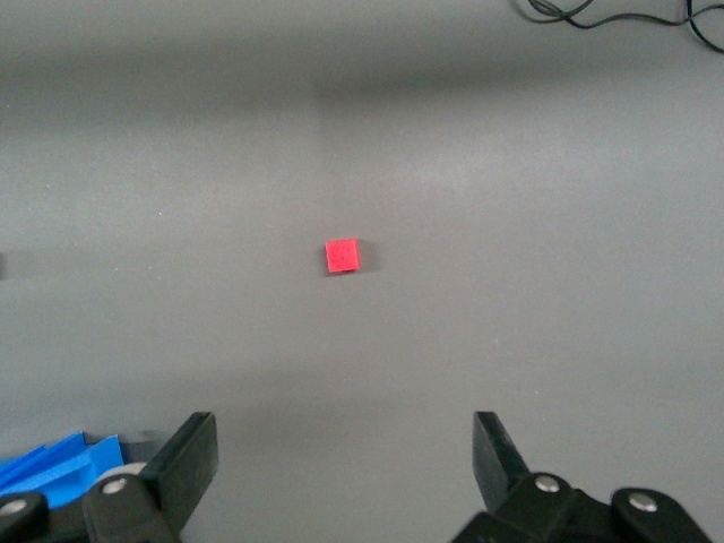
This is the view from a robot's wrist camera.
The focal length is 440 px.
### Camera distance of the spot at pixel 94,307? Give it in inches.
22.2 inches.

### how far away is the spot at pixel 29,289 from the camera in this shot
Give it in inches.
22.2 inches.

### Quick one: depth of the spot at pixel 451,342? Give it in inches.
22.0 inches.

### Quick one: depth of the spot at pixel 191,198? Give it in inches.
21.6 inches.

### What depth would a depth sensor at the camera report for the spot at pixel 664,273? Give it in inches.
21.5 inches.

### How far does the spot at pixel 321,46 sit from the spot at pixel 94,307? Give it in inches.
17.3 inches.

### Along the viewing direction, how far away is the spot at pixel 195,315? Give it in inches.
22.1 inches.

